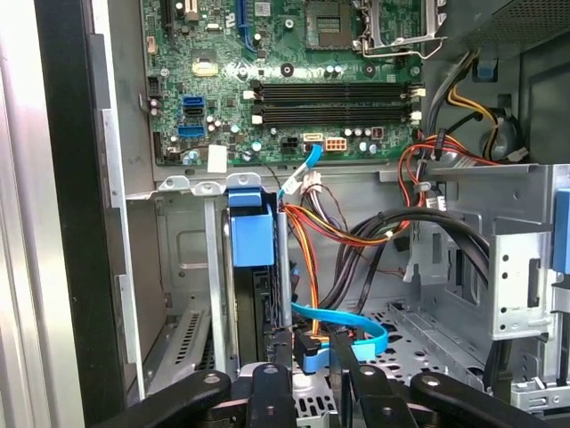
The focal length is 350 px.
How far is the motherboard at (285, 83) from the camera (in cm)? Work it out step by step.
Real span: about 24.3 cm
Opposite edges: (148, 83), (419, 83)
Span in pixels = 419 - 148 = 271 px
Distance from the camera = focal length * real span / span in pixels = 350 * 24.3 / 271 = 31.4 cm
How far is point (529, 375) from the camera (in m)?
0.221
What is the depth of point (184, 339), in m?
0.274
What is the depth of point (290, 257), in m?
0.348
